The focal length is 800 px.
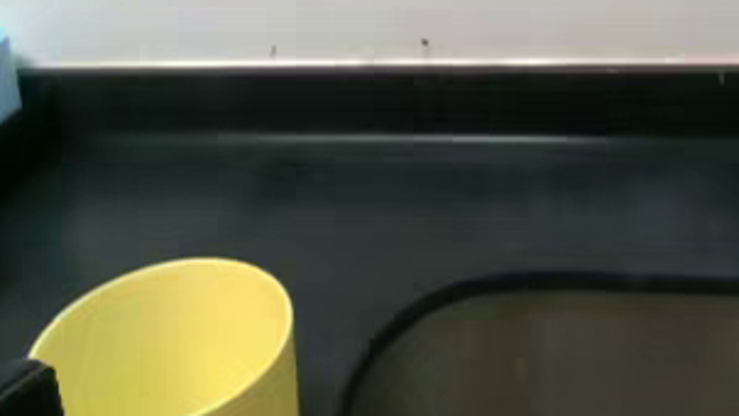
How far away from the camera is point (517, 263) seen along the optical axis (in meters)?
0.386

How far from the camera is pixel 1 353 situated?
380 millimetres

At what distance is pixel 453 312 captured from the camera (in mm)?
370

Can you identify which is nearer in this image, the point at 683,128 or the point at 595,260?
the point at 595,260

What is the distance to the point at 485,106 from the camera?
48.7 centimetres

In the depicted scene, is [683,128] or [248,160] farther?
[248,160]

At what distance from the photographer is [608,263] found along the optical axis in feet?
1.232

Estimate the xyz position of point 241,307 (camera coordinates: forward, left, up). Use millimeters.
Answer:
(274, 42, -32)

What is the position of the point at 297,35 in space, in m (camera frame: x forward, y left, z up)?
(0.511, 0.045, 0.111)

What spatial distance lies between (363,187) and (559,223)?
0.118 m

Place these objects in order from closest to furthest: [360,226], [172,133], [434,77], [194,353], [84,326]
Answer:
[84,326], [194,353], [360,226], [434,77], [172,133]

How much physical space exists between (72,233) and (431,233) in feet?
0.661

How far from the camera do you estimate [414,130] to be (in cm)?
50.6

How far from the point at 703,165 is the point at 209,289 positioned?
29.4cm

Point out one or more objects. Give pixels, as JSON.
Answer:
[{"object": "yellow cup", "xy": [172, 404]}]

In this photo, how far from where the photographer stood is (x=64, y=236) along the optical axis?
46.2 centimetres

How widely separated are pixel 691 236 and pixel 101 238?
311 mm

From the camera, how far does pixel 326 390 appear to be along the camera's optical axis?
33.2 cm
